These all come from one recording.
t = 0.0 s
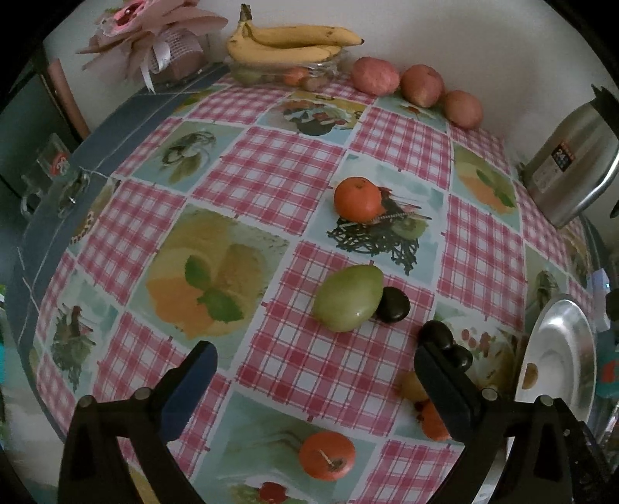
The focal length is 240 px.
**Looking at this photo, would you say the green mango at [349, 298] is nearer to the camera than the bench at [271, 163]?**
yes

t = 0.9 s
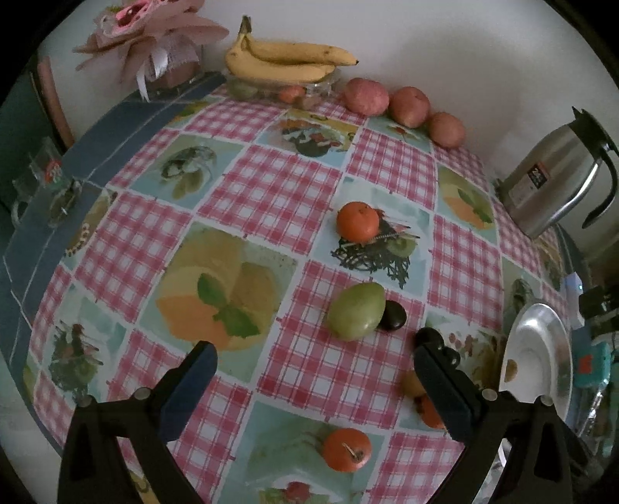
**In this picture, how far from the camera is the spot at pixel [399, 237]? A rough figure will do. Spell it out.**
twenty-four centimetres

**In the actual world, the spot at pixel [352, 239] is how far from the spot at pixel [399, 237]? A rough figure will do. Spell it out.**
six centimetres

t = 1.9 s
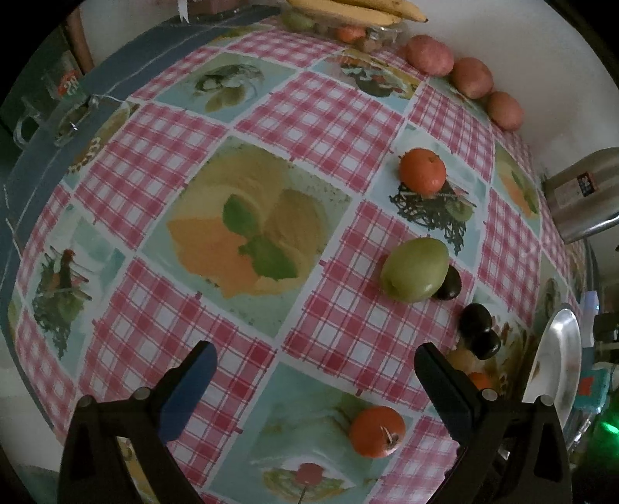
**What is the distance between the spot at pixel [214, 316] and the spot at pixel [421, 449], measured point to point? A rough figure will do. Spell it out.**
nineteen centimetres

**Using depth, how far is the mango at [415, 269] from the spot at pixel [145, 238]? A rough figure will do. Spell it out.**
eighteen centimetres

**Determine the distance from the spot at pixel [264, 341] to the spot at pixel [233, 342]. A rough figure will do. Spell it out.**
two centimetres

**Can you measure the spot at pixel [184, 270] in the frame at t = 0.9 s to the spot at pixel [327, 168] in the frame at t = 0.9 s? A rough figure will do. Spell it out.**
twenty centimetres

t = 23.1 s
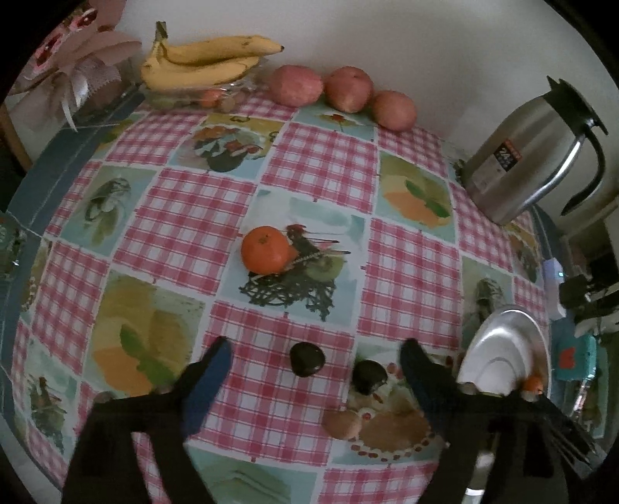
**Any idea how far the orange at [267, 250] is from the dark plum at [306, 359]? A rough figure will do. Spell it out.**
nine centimetres

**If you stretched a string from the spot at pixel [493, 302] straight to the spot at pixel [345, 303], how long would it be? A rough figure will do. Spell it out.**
twenty-one centimetres

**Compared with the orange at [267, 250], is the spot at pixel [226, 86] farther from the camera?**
yes

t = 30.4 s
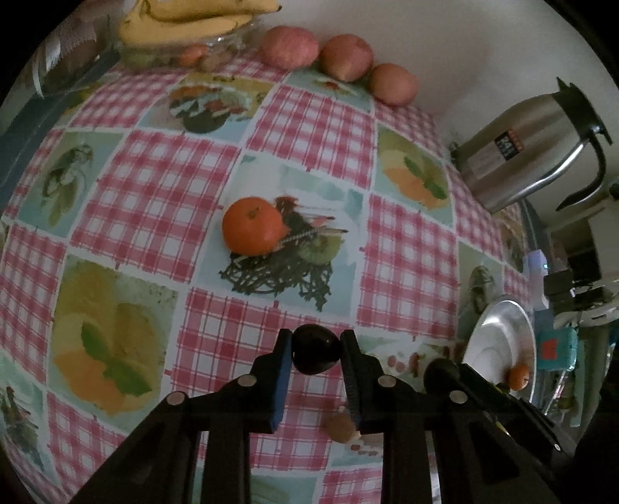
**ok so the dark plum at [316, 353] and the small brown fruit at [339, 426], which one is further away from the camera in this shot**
the small brown fruit

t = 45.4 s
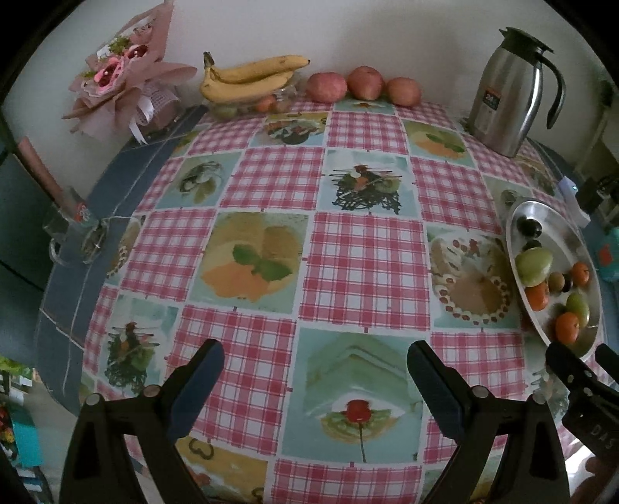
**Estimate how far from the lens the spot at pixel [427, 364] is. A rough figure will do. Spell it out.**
nine centimetres

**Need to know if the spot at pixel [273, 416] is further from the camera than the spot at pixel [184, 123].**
no

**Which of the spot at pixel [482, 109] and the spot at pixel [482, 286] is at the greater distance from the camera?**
the spot at pixel [482, 109]

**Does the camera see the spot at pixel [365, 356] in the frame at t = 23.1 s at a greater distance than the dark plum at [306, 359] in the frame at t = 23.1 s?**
yes

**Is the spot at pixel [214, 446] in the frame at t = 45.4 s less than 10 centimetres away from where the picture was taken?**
no

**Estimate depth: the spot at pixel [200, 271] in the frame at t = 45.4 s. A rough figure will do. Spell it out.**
twenty-four centimetres

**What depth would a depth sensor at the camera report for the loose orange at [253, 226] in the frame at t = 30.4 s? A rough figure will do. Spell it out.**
fourteen centimetres

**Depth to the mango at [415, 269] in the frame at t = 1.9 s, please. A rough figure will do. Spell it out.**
thirteen centimetres

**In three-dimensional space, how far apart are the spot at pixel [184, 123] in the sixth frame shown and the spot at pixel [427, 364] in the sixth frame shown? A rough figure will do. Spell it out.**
sixty-two centimetres

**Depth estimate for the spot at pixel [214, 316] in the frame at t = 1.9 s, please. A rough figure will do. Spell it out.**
fourteen centimetres

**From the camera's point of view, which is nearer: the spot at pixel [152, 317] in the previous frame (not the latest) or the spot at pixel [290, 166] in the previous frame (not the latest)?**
the spot at pixel [152, 317] in the previous frame (not the latest)

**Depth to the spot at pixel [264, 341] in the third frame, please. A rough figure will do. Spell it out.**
fourteen centimetres

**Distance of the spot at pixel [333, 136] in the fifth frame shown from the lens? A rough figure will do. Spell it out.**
twenty-one centimetres

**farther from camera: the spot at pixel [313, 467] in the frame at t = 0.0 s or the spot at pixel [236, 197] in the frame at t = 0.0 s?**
the spot at pixel [236, 197] in the frame at t = 0.0 s

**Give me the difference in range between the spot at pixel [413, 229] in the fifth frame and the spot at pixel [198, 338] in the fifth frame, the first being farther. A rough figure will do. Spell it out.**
eight centimetres

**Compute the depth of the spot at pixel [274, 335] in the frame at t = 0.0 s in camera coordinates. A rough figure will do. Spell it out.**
seventeen centimetres

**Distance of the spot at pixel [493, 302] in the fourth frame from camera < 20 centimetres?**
no

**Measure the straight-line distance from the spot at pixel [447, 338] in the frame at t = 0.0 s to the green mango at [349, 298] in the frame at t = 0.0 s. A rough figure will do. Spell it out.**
eight centimetres

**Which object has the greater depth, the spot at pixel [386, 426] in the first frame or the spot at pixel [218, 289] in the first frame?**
the spot at pixel [218, 289] in the first frame

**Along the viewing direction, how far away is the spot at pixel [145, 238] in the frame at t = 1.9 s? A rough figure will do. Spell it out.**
fourteen centimetres

